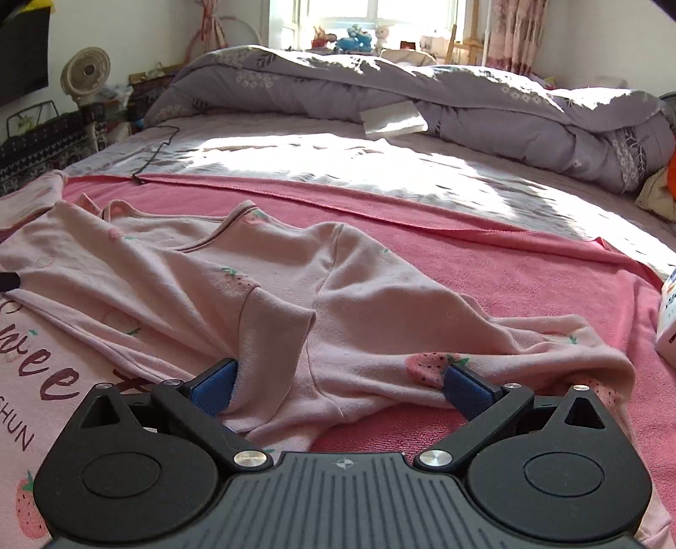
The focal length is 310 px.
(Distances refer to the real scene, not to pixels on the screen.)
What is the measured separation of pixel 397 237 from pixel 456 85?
2.166 feet

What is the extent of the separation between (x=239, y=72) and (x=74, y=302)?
2.987 ft

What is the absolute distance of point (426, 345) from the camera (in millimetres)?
170

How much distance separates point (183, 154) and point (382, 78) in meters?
0.54

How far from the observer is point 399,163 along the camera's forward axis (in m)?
0.50

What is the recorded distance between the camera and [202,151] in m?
0.51

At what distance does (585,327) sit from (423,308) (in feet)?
0.45

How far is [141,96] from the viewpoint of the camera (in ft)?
4.37

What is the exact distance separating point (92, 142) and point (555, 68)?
2.87 m

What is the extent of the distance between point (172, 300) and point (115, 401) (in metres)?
0.11

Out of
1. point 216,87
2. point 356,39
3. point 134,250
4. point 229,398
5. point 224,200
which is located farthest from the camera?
point 356,39

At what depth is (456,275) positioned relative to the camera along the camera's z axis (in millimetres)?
253

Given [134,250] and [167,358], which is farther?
[134,250]

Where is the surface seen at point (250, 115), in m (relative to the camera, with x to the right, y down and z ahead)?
(-0.278, -0.522, 0.806)

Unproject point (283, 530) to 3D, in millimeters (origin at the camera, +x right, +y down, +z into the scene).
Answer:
(-9, 37, 38)

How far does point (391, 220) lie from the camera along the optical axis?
12.49 inches

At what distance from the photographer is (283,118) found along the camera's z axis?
2.506 ft

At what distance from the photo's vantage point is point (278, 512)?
42mm

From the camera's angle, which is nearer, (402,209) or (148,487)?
(148,487)

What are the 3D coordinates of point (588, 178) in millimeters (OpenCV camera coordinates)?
(628, -290, 596)

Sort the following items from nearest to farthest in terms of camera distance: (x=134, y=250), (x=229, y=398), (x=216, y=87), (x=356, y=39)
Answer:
(x=229, y=398), (x=134, y=250), (x=216, y=87), (x=356, y=39)

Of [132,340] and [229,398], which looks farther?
[132,340]

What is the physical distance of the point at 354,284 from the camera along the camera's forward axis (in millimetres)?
202
